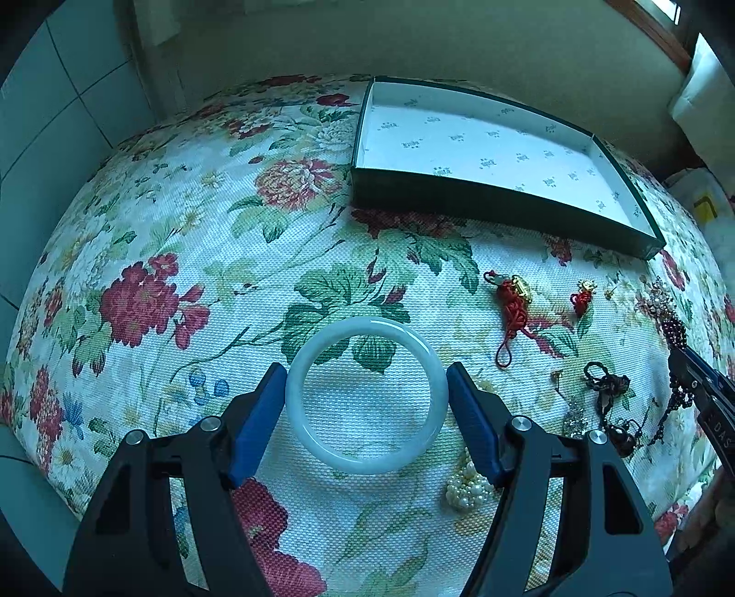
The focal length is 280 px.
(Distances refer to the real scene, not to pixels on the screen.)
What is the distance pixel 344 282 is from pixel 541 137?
33.9 cm

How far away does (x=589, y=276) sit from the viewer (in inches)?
6.99

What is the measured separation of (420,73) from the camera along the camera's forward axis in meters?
0.407

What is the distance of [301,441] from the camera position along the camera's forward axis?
0.108 m

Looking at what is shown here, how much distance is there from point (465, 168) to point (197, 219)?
23.2 centimetres

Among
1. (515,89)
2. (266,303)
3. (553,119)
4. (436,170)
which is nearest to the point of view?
(266,303)

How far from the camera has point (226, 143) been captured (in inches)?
9.67

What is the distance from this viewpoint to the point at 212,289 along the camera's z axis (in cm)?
16.2

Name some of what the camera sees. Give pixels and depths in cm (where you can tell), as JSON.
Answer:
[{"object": "empty dark green box", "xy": [495, 206], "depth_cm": 17.9}, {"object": "pale jade bangle", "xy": [368, 325]}]

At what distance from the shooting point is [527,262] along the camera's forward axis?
0.589 feet

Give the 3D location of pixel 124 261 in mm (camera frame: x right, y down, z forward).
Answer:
(-204, -30, 171)

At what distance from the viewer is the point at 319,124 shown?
0.259m

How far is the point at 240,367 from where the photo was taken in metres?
0.140

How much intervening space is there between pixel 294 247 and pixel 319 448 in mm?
123

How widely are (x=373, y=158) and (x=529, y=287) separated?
0.164 meters

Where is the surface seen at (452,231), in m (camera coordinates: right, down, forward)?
(0.060, -0.046, 0.190)

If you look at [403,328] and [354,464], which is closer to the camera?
[354,464]

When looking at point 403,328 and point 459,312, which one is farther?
point 459,312
